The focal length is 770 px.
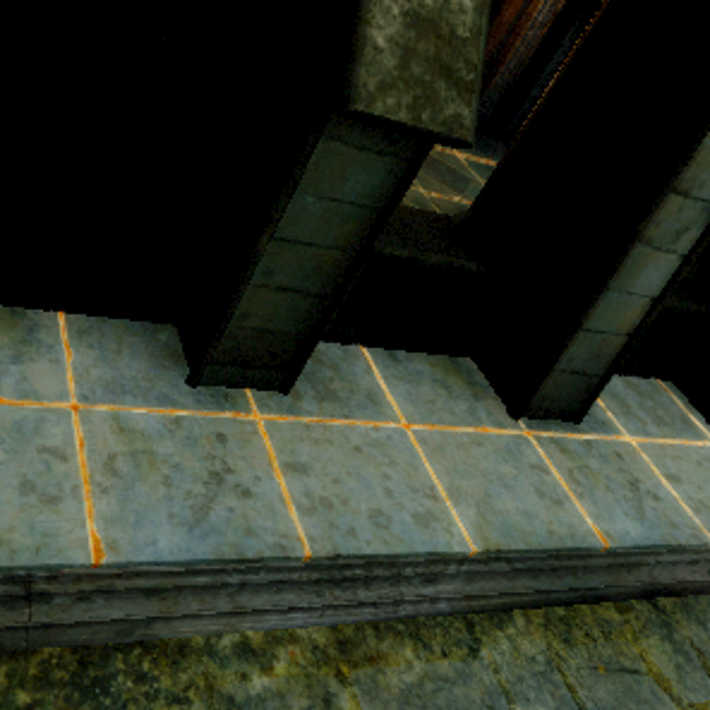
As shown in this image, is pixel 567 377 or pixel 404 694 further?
pixel 567 377

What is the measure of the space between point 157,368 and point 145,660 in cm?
164

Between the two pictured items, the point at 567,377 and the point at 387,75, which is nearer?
the point at 387,75

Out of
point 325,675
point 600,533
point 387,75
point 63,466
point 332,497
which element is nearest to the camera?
point 387,75

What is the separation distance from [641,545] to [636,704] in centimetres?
103

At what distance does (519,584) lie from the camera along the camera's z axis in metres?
5.04

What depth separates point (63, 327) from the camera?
4386 mm

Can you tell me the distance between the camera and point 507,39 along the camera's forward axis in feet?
29.2

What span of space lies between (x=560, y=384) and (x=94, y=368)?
343 cm

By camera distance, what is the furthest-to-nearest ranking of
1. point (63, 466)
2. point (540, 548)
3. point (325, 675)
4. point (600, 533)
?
point (600, 533)
point (540, 548)
point (325, 675)
point (63, 466)

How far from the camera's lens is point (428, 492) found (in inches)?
193

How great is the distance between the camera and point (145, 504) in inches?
149

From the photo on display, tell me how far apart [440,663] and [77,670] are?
1945 millimetres

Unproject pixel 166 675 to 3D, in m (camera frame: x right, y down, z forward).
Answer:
(-0.87, 1.43, 3.56)

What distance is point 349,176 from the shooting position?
3903mm

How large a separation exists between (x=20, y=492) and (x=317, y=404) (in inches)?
80.5

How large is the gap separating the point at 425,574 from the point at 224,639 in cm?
127

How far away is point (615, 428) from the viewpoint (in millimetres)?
6621

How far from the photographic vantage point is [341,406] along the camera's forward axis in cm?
512

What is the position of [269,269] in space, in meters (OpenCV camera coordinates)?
(-0.48, -0.48, 4.15)

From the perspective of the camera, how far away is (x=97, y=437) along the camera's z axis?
3927mm

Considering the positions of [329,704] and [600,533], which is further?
[600,533]

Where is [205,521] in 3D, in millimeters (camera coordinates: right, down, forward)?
(-776, 821, 3900)
